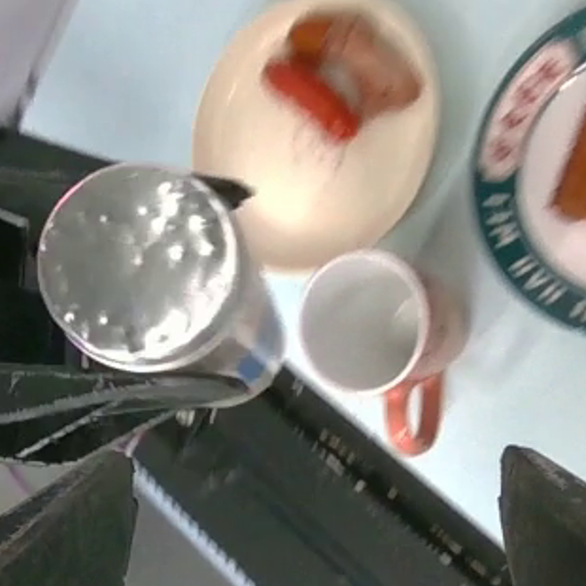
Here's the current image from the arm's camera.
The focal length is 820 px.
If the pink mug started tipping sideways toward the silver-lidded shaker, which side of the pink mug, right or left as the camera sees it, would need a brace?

Left.

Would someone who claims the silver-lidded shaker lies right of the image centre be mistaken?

Yes.

